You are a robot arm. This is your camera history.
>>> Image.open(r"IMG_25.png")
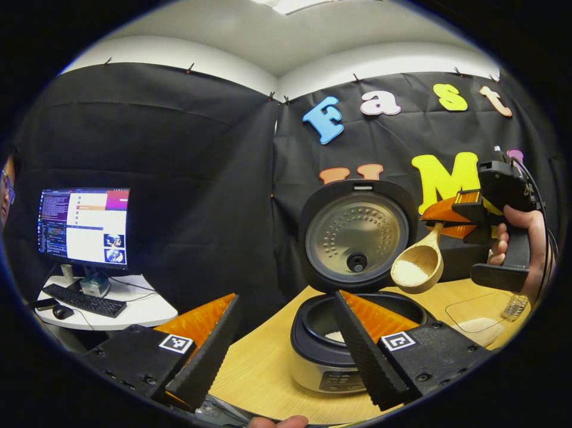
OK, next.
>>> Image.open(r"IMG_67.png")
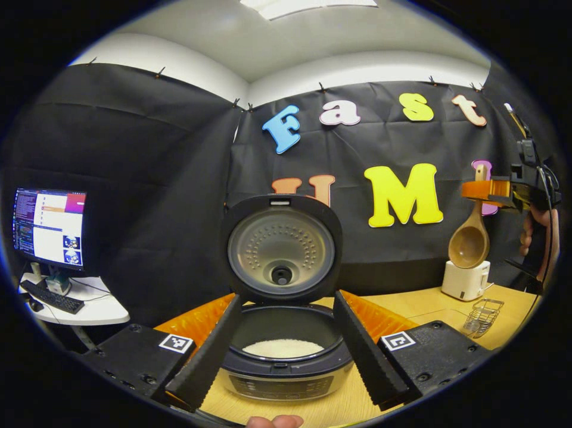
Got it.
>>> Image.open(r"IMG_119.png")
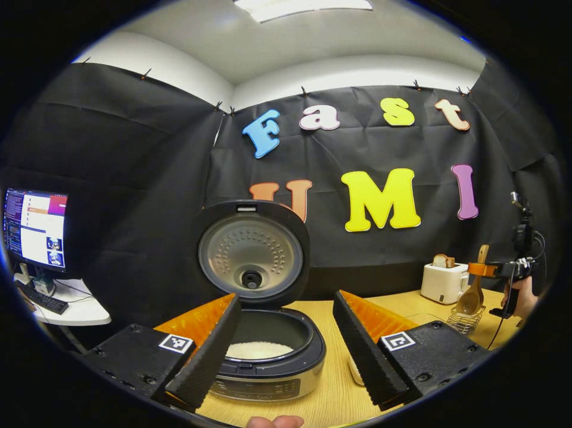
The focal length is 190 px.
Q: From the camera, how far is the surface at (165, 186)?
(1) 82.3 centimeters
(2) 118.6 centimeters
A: 1
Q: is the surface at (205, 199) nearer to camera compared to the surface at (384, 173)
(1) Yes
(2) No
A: 2
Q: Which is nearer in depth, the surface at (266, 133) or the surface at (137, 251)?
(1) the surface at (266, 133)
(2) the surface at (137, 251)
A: 2
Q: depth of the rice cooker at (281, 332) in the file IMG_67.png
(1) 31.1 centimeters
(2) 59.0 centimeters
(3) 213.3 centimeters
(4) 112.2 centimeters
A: 1
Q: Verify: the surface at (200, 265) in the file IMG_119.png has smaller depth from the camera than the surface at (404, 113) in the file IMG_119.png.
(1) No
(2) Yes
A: 2
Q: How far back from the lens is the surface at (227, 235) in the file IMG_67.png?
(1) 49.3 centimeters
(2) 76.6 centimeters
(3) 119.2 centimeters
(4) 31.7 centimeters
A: 4
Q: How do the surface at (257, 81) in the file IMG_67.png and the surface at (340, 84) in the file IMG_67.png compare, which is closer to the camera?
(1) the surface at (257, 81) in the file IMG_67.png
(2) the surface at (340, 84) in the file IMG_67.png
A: 2
